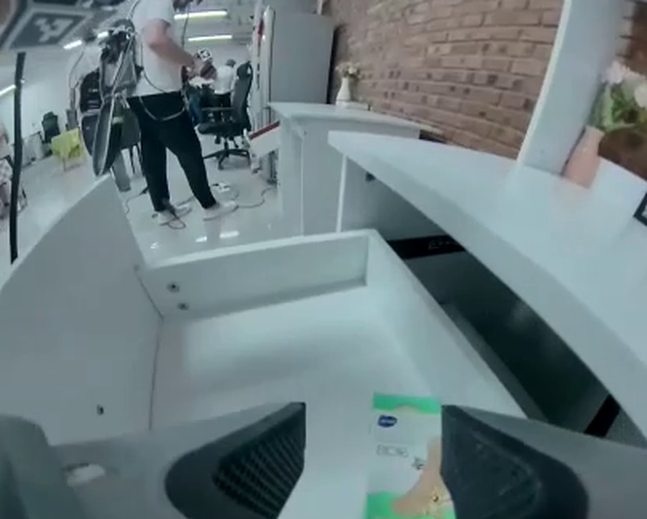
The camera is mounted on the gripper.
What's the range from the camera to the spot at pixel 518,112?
579 mm
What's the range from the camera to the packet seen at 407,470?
164 mm
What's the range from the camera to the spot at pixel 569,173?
377 mm
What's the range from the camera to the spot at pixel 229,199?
1996 mm
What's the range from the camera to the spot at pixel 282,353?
269 mm
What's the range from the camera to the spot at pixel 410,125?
852 mm
